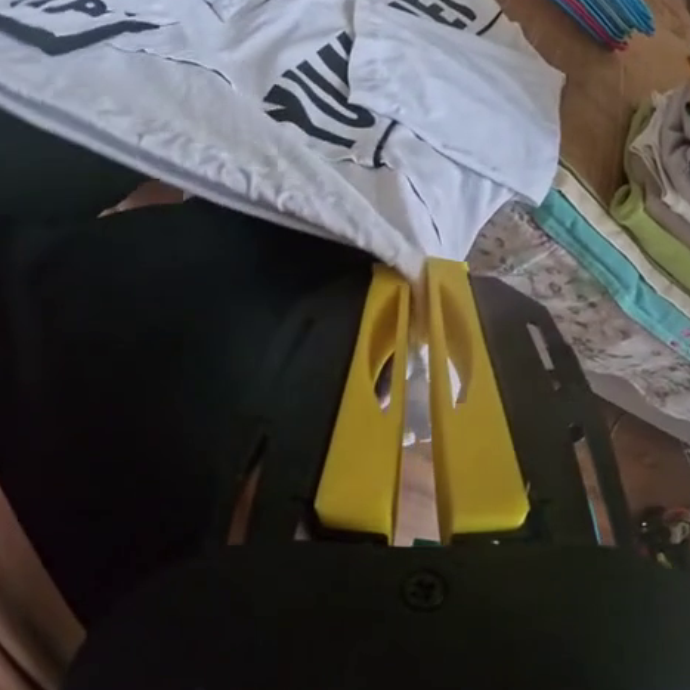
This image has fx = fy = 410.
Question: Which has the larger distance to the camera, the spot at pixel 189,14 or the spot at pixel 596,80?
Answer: The spot at pixel 596,80 is the more distant one.

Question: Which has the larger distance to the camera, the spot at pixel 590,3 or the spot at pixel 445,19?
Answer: The spot at pixel 590,3 is the more distant one.

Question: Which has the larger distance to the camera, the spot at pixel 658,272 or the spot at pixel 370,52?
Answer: The spot at pixel 658,272 is the more distant one.

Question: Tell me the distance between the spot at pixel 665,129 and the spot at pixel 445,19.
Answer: About 329 mm.

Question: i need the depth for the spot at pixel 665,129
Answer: Approximately 381 mm.

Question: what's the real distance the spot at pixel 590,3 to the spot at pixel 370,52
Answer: My estimate is 515 mm.

